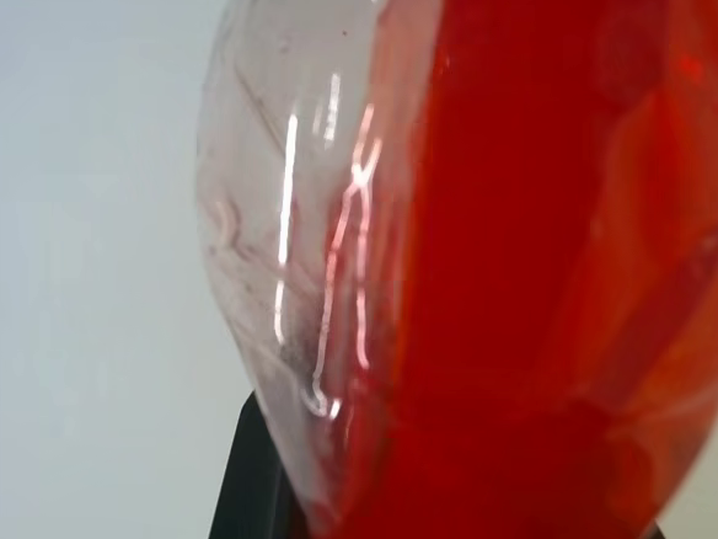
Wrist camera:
Find the distance between the point at [290, 517] and the camera.
around 0.060 metres
Let me check the distance from the point at [290, 517] to the point at [250, 463].
around 0.009 metres
Using depth, how far is the point at [287, 486] from the point at [291, 515]?
around 0.003 metres
I'd like the distance from the camera to the point at [291, 515].
around 0.060 metres
Is the point at [287, 486] at less than 0.032 metres from the camera?
no
What depth would a depth sensor at the camera report for the point at [250, 463]?
around 0.064 metres
